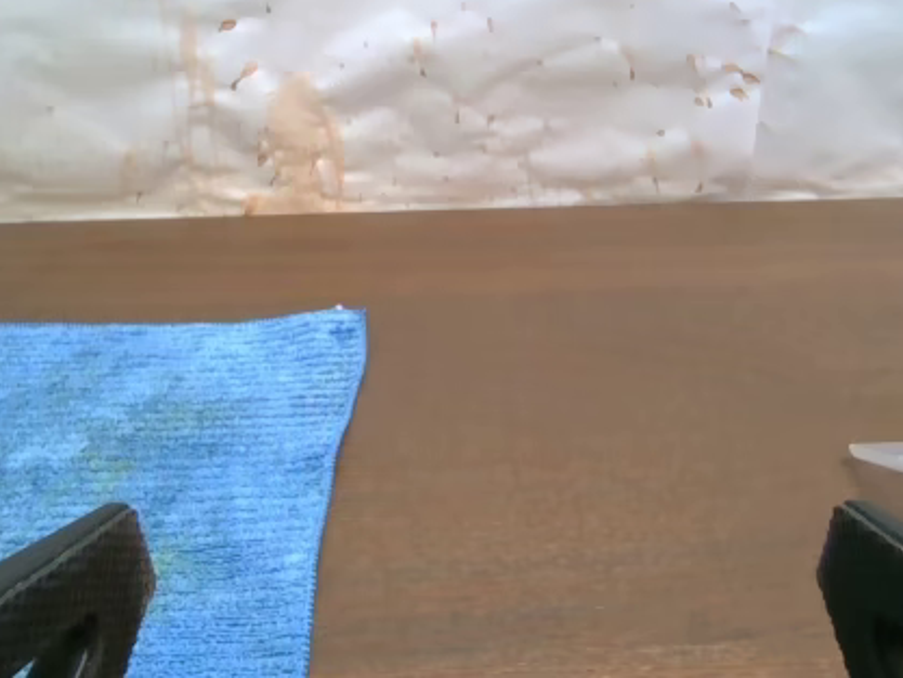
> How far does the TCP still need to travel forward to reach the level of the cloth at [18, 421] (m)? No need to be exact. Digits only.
0.22
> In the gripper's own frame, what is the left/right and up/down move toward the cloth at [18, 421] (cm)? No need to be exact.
26 to the left; 16 down
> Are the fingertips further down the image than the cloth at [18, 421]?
yes
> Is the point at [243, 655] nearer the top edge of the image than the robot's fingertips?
no
